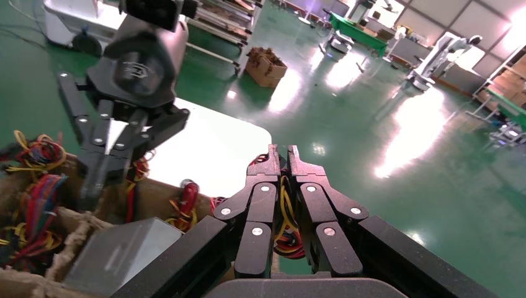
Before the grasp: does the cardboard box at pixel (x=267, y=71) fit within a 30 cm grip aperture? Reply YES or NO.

NO.

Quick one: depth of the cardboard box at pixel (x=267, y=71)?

Approx. 293.7 cm.

